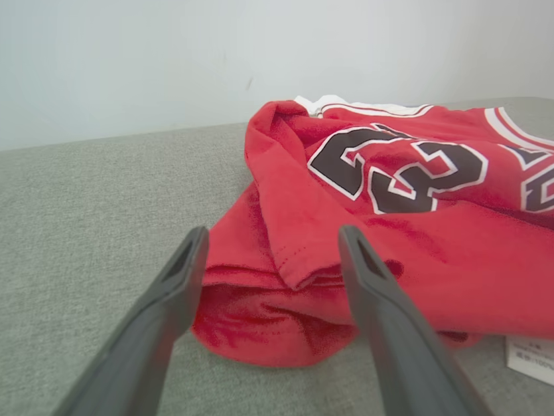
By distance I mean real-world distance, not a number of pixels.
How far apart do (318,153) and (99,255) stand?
150 mm

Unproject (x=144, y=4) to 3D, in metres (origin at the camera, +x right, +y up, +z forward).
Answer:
(-0.151, 0.233, 0.372)

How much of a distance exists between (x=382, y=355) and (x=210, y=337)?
70 millimetres

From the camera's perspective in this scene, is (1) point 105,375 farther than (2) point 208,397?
No

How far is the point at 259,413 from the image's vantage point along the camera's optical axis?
11.3cm

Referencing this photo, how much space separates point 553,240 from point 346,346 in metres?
0.131

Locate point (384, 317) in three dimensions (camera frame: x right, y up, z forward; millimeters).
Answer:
(25, -26, 75)

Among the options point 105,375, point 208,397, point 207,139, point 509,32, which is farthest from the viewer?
point 509,32

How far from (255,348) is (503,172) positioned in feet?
0.522

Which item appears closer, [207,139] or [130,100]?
[207,139]

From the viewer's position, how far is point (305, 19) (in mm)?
448

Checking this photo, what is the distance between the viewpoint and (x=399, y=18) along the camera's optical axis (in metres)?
0.495

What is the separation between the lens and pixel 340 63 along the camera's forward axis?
0.500 meters

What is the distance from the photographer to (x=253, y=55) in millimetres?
448

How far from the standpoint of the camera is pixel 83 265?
158 mm

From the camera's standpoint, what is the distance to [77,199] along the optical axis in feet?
0.667

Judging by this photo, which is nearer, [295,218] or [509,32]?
[295,218]

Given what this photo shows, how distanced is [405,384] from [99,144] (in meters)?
0.298

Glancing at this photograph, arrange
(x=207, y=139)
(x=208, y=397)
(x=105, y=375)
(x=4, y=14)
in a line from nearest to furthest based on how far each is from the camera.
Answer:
(x=105, y=375)
(x=208, y=397)
(x=207, y=139)
(x=4, y=14)

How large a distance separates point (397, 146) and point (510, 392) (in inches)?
5.27

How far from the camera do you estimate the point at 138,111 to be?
43.0 centimetres

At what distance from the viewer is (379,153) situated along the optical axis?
0.197m

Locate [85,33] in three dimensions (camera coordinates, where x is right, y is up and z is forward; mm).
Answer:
(-218, 198, 364)
